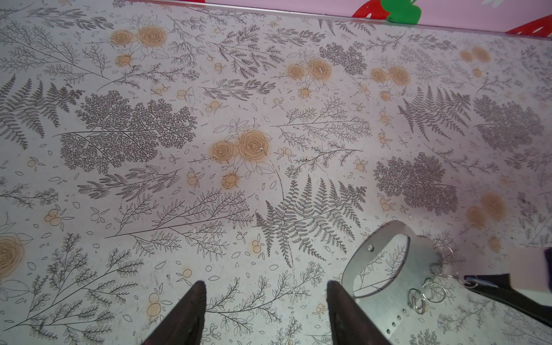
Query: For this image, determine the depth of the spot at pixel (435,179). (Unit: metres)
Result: That's 0.288 m.
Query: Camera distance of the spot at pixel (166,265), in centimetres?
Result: Close to 20.8 cm.
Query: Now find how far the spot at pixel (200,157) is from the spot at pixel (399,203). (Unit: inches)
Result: Around 10.9 in.
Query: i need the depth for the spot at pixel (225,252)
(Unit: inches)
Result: Close to 8.7 in.
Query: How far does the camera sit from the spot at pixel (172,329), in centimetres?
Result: It's roughly 6.6 cm from the lens.
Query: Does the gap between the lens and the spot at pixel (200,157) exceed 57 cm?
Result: No
